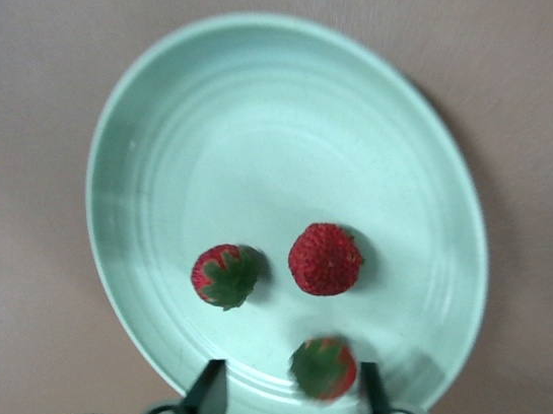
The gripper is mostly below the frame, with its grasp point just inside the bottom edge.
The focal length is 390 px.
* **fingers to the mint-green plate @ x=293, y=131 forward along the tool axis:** 20 mm
